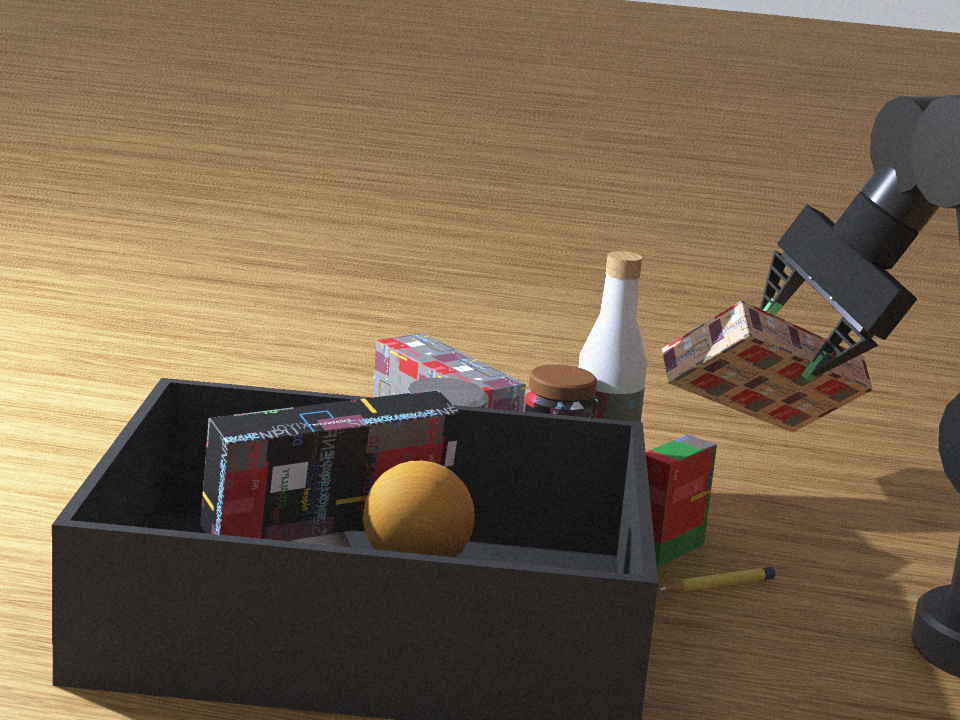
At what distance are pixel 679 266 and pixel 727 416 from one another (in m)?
0.604

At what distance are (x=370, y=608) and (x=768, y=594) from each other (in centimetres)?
39.9

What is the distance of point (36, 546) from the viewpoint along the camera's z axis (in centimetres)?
133.3

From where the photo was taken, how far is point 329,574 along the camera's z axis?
1094 mm

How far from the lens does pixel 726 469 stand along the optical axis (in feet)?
5.277

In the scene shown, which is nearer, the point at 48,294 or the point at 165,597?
the point at 165,597

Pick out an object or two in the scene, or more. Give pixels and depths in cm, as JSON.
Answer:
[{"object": "box", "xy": [680, 495], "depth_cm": 138.2}]

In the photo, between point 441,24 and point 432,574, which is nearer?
point 432,574

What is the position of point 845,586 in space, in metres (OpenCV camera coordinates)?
(0.303, 0.188, 1.380)

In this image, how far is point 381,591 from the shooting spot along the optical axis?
1096 mm

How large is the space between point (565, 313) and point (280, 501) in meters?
0.917

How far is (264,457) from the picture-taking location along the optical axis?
3.846 ft

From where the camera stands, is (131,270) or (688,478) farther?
(131,270)

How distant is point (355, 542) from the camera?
1.380m

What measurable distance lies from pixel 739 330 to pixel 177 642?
57.2 cm

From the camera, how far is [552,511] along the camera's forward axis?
4.547 ft

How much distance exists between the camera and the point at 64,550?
3.610ft

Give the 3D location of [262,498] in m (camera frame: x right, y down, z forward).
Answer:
(-0.155, 0.099, 1.188)
